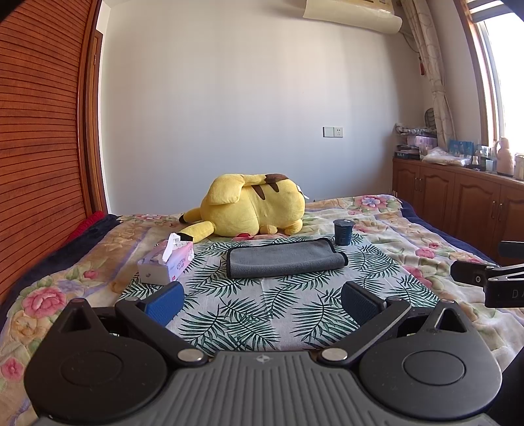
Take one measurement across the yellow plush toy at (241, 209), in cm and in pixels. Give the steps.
True size ~ 20.3 cm
Edges: (239, 174), (243, 233)
Apparent size = sqrt((243 - 239)**2 + (233 - 174)**2) = 59 px
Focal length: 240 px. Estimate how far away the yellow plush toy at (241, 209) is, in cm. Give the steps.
Distance from the camera = focal length * true size / apparent size = 240 * 20.3 / 59 = 82.6 cm
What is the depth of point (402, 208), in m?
1.025
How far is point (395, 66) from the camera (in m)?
1.530
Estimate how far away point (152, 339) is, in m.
0.065
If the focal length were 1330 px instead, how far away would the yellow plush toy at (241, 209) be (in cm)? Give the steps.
Distance from the camera = focal length * true size / apparent size = 1330 * 20.3 / 59 = 457.6 cm
